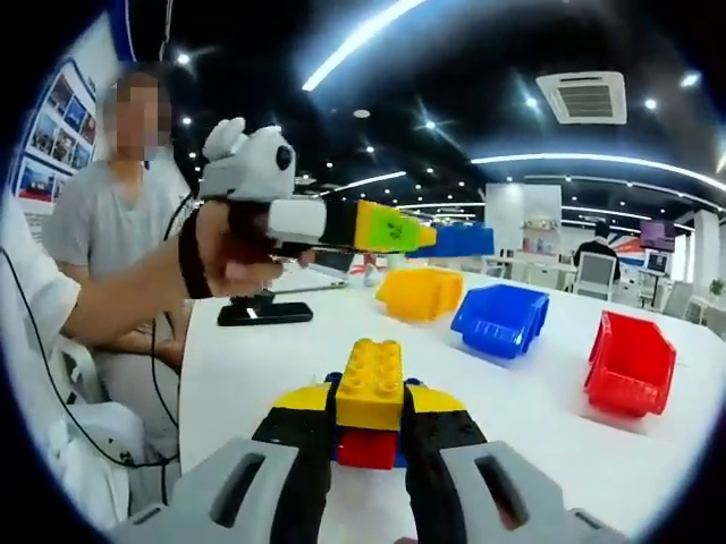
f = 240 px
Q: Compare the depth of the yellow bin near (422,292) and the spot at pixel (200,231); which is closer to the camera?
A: The spot at pixel (200,231).
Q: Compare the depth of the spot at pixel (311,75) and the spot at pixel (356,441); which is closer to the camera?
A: The spot at pixel (356,441).
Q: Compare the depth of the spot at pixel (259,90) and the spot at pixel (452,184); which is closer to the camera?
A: The spot at pixel (259,90).
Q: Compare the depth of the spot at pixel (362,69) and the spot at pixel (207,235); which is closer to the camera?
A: The spot at pixel (207,235).
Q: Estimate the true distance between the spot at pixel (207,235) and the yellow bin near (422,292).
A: Roughly 14.3 inches.
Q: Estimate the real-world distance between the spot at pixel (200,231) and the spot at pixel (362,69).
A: Roughly 111.3 inches.
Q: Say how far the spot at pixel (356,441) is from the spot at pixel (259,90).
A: Roughly 136.2 inches.
